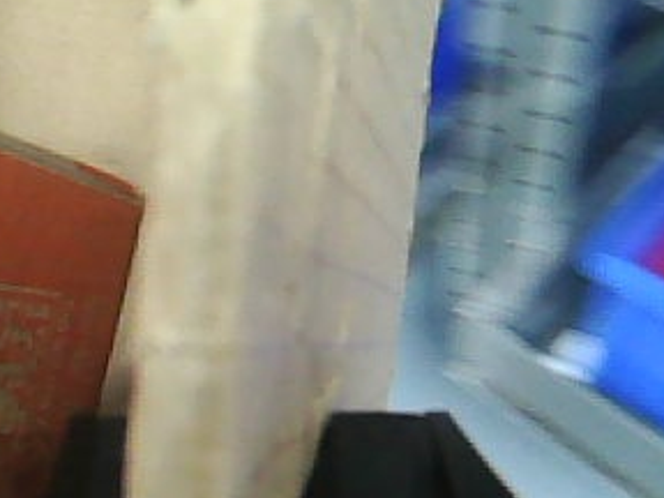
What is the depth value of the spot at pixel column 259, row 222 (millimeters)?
77
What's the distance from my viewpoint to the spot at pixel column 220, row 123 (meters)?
0.072
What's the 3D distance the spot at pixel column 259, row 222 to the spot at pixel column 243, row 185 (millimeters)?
4
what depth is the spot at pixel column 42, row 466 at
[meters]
0.202
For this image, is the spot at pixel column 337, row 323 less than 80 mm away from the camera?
no
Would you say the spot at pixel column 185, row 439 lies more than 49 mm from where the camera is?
yes
